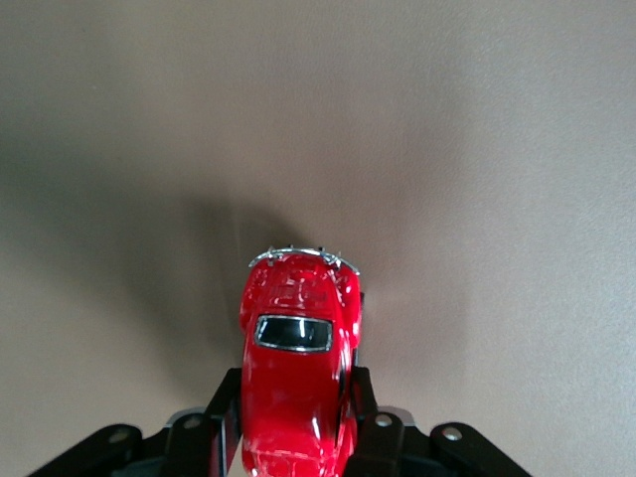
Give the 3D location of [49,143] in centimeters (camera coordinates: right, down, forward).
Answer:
(-11.3, -4.1, 15.8)

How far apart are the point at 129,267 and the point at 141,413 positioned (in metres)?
0.080

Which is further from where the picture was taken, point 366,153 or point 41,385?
point 41,385

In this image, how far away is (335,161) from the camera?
138mm

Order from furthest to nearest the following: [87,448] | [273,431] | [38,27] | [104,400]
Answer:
1. [104,400]
2. [38,27]
3. [273,431]
4. [87,448]

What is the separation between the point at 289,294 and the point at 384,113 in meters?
0.069

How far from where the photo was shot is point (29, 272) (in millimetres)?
180

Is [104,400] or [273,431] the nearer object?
[273,431]

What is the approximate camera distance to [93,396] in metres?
0.196

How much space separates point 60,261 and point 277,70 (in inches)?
5.19

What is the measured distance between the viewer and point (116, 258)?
169mm

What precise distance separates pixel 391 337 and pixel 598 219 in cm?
8.4

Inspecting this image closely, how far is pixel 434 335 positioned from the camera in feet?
0.495

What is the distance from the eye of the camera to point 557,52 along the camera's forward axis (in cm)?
11.6

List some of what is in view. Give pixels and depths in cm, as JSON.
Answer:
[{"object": "car", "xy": [296, 367], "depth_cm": 12.4}]

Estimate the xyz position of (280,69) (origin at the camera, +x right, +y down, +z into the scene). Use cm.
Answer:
(-1.4, -6.0, 13.3)

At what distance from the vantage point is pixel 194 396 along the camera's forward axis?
0.601 ft

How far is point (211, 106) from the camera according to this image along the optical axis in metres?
0.141
